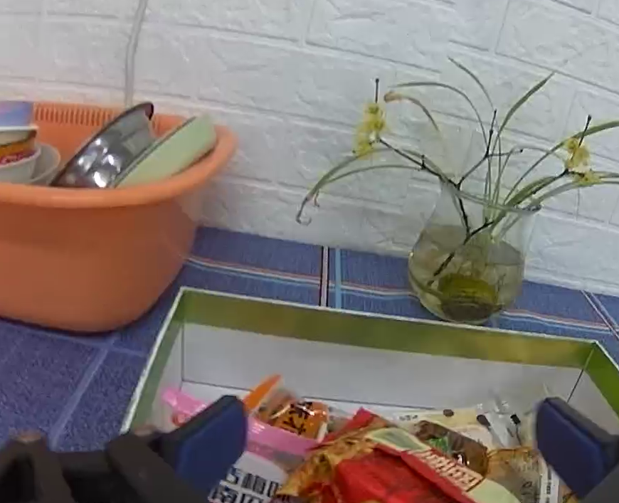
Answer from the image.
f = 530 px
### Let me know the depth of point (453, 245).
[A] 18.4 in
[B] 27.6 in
[A]

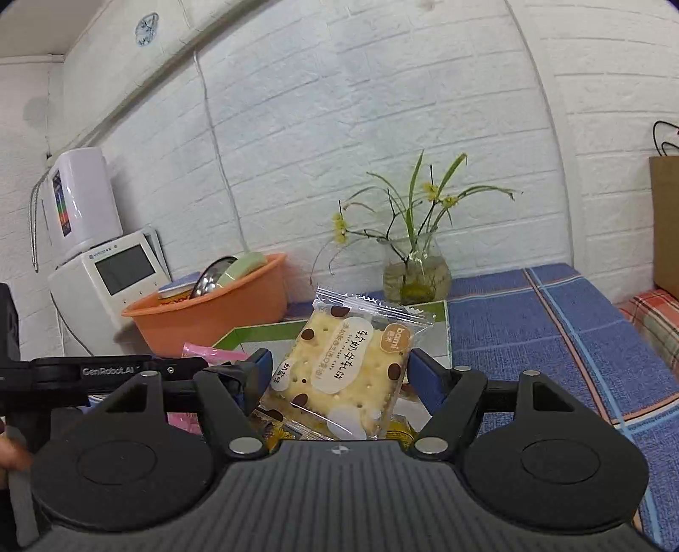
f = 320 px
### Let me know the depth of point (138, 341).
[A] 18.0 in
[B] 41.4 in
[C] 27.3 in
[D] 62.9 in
[C]

